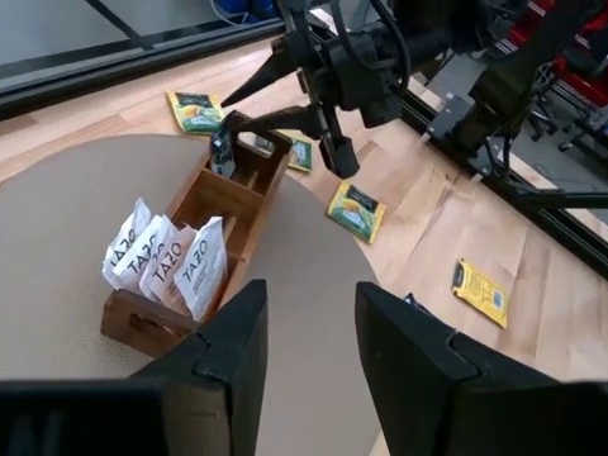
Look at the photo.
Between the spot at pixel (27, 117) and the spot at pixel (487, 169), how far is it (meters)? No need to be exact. 0.64 m
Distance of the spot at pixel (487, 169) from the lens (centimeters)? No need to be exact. 69 cm
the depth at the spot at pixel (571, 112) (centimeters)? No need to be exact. 365 cm
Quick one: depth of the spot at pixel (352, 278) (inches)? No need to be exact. 17 in
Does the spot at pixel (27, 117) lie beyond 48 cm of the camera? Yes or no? No
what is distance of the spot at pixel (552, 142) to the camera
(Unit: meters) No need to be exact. 3.55 m
